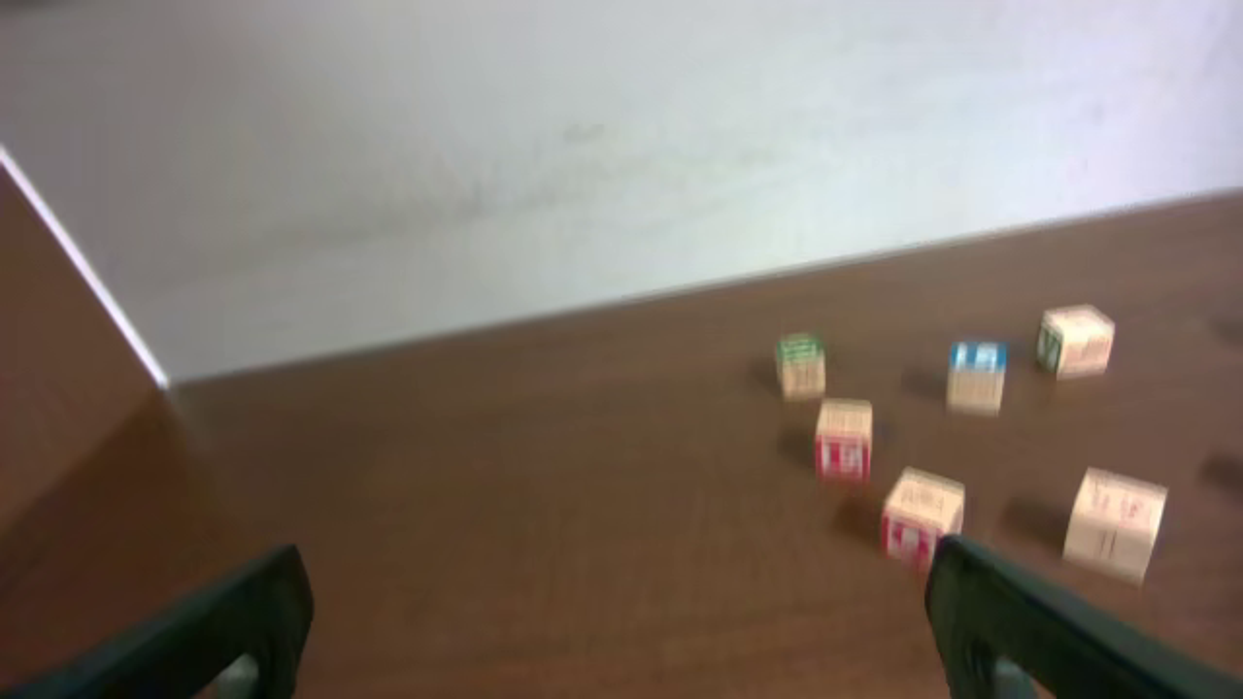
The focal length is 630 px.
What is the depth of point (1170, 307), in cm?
45.7
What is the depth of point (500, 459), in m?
0.458
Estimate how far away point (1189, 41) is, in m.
0.529
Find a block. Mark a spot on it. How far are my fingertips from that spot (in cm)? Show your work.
Where the fingertips would meet: at (617, 573), depth: about 9.5 cm
Block: at (1119, 503), depth: about 28.6 cm
Ahead = object depth - fingertip depth = 28.6 - 9.5 = 19.1 cm
Right of the fingertips: about 22.8 cm
Down from the fingertips: about 3.6 cm
Distance = sqrt(ahead^2 + right^2 + down^2) = sqrt(19.1^2 + 22.8^2 + 3.6^2) = 30.0 cm
